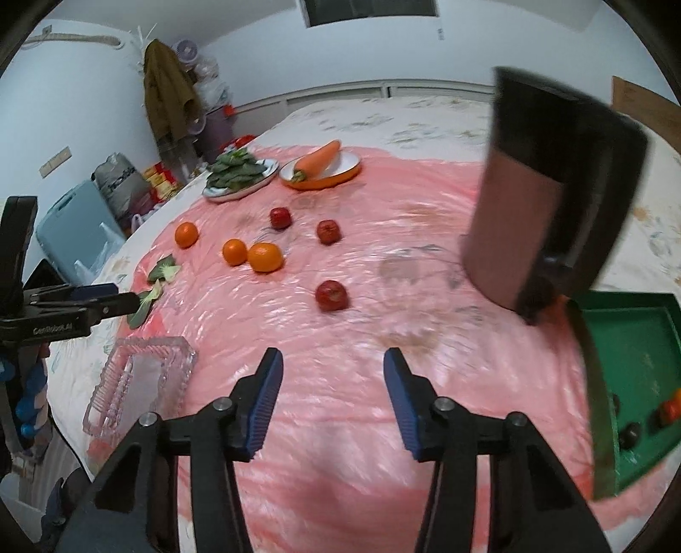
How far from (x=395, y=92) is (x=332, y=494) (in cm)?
207.3

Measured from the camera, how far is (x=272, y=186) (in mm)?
506

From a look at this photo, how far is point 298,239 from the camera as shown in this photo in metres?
0.361

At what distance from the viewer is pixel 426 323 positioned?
0.769 feet

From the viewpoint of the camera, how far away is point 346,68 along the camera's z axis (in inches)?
55.25

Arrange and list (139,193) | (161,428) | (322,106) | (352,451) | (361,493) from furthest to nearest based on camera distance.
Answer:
1. (139,193)
2. (322,106)
3. (352,451)
4. (361,493)
5. (161,428)

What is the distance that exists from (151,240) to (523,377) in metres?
0.672

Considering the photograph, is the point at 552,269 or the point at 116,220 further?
the point at 116,220

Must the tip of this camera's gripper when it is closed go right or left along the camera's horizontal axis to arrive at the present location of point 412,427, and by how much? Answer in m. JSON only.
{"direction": "right", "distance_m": 0.023}

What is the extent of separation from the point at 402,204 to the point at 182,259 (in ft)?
1.183

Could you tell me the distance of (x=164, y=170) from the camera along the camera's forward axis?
1.549 metres

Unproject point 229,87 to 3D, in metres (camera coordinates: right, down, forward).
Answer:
(-0.887, -1.691, 1.634)

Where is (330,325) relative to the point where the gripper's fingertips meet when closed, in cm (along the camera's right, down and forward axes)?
(-0.4, 0.2, 12.0)

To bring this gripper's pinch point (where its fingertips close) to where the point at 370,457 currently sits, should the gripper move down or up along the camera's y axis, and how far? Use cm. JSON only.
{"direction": "down", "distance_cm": 8.4}

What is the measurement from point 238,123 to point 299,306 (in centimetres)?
235.6

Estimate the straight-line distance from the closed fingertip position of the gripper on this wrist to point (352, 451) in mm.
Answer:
88

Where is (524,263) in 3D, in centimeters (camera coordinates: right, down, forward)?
(18.4, -2.1, 20.4)

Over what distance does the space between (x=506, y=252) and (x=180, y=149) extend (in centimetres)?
211.7

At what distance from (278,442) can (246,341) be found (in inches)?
4.42

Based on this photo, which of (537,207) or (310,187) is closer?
(537,207)

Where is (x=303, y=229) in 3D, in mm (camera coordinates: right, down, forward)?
(-44, -81, 375)

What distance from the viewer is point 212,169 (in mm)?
477

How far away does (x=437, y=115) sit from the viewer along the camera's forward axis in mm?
776

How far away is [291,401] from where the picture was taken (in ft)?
0.643

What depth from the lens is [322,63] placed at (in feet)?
4.610

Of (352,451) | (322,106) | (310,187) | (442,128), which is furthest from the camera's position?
(322,106)

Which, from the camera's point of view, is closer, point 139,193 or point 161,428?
point 161,428
